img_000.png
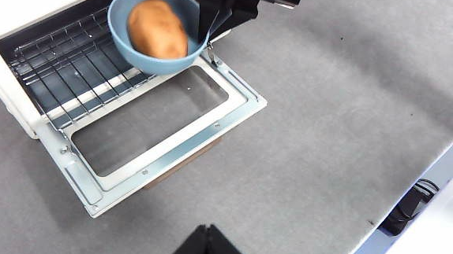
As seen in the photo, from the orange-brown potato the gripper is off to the right.
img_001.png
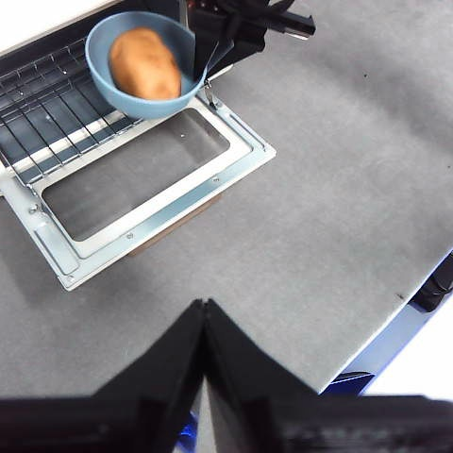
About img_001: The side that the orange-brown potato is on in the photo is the left.
